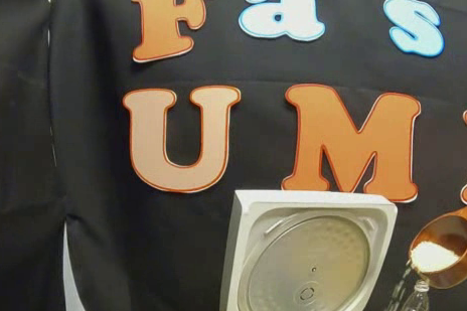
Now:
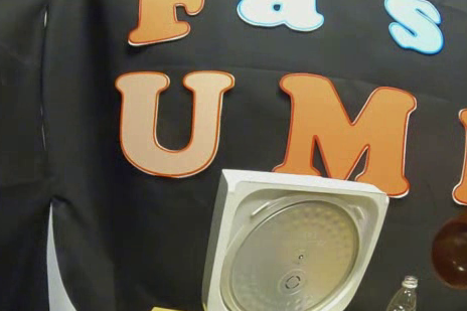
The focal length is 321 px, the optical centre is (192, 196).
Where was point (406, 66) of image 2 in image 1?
[408, 71]
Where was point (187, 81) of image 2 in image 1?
[194, 96]
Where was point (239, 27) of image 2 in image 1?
[241, 40]
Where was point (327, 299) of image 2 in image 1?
[341, 307]
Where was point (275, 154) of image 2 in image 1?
[284, 165]
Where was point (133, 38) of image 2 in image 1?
[137, 55]
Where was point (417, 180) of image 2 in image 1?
[424, 184]
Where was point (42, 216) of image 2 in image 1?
[57, 235]
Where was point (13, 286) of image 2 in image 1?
[32, 303]
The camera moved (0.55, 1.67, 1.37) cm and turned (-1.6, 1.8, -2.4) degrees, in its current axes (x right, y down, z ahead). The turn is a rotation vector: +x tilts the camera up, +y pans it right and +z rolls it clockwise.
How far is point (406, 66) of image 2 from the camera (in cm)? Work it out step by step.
In image 1: (408, 71)
Lens distortion: too large to triangulate
Depth by eye ≈ 64.9 cm
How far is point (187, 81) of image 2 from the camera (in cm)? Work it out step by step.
In image 1: (194, 96)
Lens distortion: too large to triangulate
Depth by eye ≈ 79.0 cm
